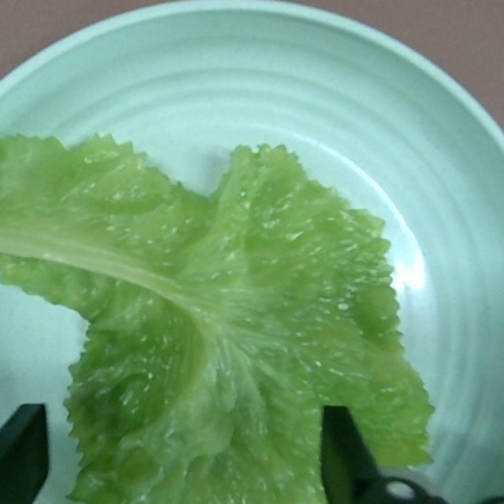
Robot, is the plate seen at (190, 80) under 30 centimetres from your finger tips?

yes

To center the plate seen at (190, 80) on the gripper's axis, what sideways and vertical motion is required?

0.2 centimetres right, then 10.9 centimetres up

